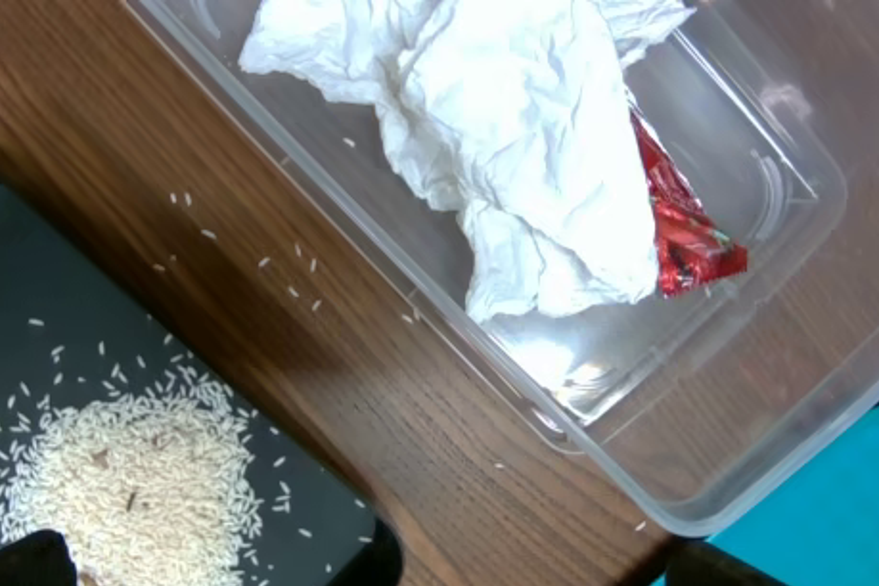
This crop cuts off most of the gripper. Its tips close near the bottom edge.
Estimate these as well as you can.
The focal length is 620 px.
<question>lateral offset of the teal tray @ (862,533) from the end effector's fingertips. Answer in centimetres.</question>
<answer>In the left-right direction, the teal tray @ (862,533) is displaced from the claw by 25.9 cm to the right.</answer>
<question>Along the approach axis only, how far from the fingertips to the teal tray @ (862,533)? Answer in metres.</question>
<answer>The along-axis distance from the fingertips to the teal tray @ (862,533) works out to 0.179 m.</answer>
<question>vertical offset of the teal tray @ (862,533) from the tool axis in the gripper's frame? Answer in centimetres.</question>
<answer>For the arm to point straight at the teal tray @ (862,533), its up/down shift in the end effector's frame is 16.0 cm down.</answer>
